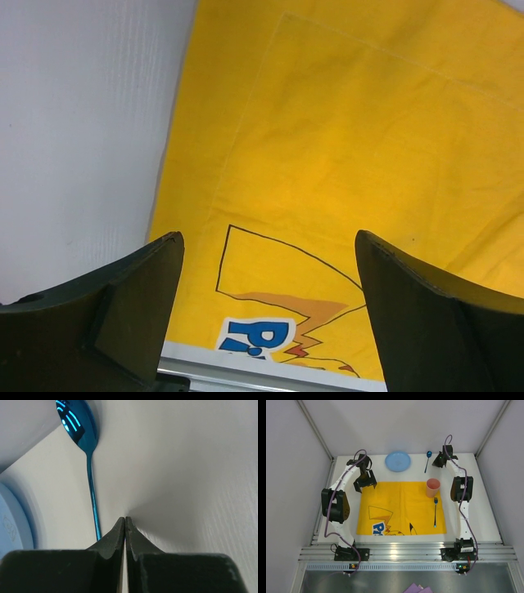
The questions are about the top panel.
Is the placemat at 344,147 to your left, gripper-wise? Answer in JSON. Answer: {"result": false}
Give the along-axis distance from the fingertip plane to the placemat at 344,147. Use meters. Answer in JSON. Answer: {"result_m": 0.088}
